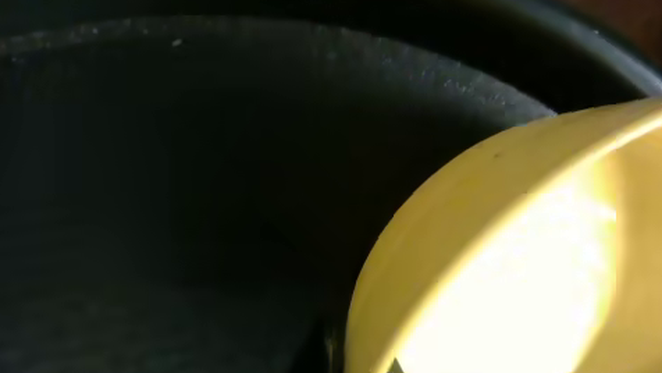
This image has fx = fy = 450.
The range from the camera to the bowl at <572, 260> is 4 in.
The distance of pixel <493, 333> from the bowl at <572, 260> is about 1 in.
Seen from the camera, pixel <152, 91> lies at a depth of 4 in.
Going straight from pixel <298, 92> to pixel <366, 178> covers 1 in.
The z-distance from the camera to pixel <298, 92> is 4 in.
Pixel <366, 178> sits 4 in from the camera.
